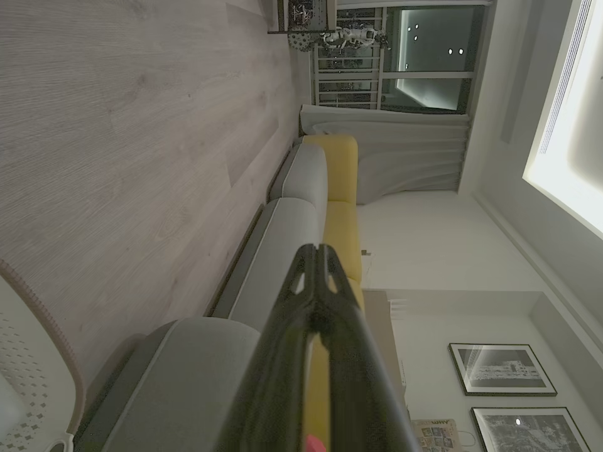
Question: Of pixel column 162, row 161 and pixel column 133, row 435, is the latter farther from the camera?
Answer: No.

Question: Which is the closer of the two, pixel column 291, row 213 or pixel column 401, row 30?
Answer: pixel column 291, row 213

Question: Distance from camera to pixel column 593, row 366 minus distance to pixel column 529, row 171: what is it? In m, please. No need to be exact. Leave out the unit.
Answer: -1.0

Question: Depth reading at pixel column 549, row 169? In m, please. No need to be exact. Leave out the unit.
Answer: 2.9

